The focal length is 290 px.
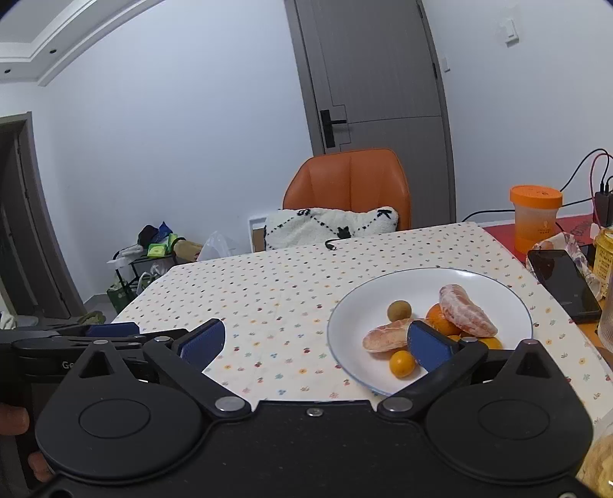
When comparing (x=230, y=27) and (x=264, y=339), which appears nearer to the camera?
(x=264, y=339)

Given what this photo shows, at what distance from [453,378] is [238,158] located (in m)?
1.870

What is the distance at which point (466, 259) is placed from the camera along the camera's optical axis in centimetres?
42.3

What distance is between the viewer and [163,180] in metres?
1.797

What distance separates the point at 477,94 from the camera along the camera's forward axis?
1099 millimetres

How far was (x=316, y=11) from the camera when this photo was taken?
1.325 metres

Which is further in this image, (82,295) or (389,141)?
(82,295)

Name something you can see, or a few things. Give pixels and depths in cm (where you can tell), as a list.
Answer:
- small brown longan [399, 310]: 30.2 cm
- black phone [563, 284]
- white plate [509, 307]: 24.7 cm
- orange-lidded cup [534, 218]: 36.3 cm

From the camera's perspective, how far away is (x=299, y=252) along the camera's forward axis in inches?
23.18

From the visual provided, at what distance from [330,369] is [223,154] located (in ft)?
5.753

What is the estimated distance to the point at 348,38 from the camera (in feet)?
4.578

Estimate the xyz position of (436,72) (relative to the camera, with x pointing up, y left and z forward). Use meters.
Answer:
(1.148, -0.773, 1.432)

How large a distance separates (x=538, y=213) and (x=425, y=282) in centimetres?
24.5

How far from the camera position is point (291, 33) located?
4.575 feet

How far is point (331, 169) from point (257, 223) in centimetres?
93.2

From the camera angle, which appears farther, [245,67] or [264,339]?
[245,67]

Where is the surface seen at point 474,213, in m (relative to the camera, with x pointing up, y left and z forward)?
(0.222, -0.888, 1.415)

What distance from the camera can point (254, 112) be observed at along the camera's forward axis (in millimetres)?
1622
